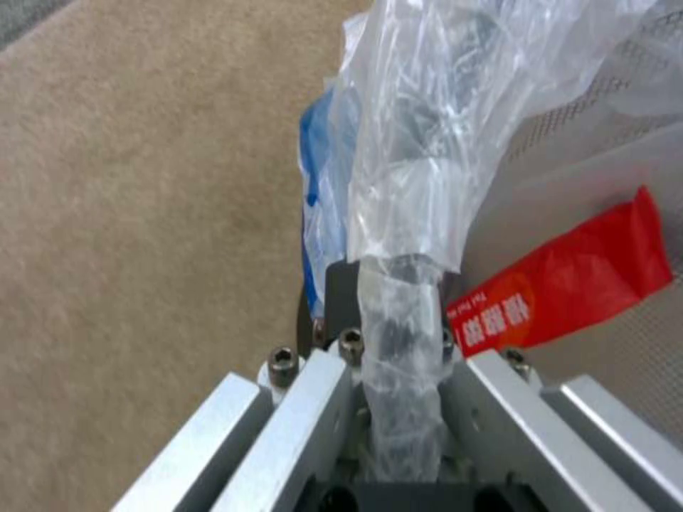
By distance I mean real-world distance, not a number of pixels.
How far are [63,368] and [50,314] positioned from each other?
0.040 m

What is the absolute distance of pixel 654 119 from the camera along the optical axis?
169mm

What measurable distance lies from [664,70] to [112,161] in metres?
0.437

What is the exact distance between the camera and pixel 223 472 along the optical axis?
0.070m

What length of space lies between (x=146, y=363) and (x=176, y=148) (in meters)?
0.175

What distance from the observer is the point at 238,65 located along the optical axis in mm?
428

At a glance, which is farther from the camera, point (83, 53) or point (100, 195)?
point (83, 53)

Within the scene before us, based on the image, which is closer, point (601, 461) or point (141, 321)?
point (601, 461)

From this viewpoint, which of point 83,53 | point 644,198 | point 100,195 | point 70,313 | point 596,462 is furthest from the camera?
point 83,53

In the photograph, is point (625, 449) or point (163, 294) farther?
point (163, 294)

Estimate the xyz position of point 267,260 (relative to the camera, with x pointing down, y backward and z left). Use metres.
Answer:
(0.001, -0.360, 0.077)

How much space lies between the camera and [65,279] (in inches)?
12.34

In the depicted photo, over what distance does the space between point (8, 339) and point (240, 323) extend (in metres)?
0.193

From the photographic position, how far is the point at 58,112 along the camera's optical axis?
14.41 inches

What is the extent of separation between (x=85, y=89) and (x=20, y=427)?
0.880ft

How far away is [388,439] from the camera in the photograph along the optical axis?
0.093 metres

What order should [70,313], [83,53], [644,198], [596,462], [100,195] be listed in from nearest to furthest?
1. [596,462]
2. [644,198]
3. [70,313]
4. [100,195]
5. [83,53]

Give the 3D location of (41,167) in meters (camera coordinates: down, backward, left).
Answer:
(-0.070, -0.343, 0.303)

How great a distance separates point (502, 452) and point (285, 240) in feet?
1.024

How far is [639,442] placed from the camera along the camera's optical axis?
0.067 meters

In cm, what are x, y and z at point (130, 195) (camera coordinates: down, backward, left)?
(-4.9, -34.9, 21.6)

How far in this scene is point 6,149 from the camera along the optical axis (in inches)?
13.65

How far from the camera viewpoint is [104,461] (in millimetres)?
280
